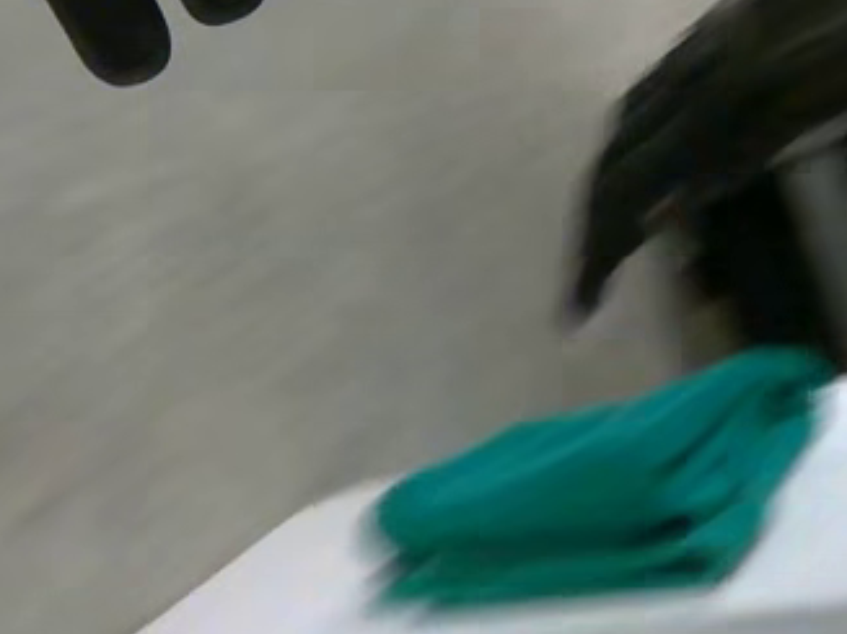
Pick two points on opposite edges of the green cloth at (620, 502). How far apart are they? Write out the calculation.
True size ≈ 24.2 cm
Endpoints: (388, 575), (806, 444)
Size in the image = √((806 − 388)² + (575 − 444)²) = 438 px
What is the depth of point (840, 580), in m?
0.408
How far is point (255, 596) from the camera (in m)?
0.673
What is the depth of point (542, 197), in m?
1.415
